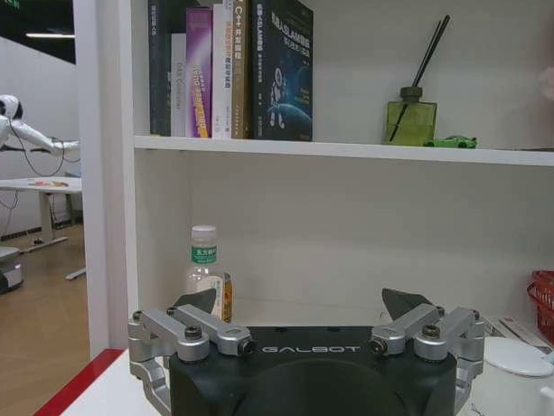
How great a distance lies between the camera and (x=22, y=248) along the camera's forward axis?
360.2 centimetres

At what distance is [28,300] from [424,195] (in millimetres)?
2796

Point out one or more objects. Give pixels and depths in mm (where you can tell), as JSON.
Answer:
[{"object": "green toy car", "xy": [455, 141]}, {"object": "small bottle", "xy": [203, 272], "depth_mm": 573}]

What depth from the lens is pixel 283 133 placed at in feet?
1.991

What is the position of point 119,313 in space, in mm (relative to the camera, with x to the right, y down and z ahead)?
(-379, 254, 855)

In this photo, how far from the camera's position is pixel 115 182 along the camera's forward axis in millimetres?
811

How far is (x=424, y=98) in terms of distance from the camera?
69.8 cm

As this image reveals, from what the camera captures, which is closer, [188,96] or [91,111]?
[188,96]

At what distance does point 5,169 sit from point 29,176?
30.3 cm

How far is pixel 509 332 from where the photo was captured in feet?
2.062

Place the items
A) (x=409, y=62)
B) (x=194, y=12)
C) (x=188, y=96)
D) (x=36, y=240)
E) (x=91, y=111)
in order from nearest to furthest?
(x=194, y=12) → (x=188, y=96) → (x=409, y=62) → (x=91, y=111) → (x=36, y=240)

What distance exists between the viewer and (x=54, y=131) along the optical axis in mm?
4090

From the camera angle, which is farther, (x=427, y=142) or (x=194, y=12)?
(x=427, y=142)

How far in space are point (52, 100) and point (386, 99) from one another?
5.100 m

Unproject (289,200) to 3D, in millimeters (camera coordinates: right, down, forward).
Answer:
(27, -16, 759)

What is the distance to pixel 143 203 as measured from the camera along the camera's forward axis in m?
0.573

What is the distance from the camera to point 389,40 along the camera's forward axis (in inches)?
27.01

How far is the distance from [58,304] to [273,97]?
8.427 feet
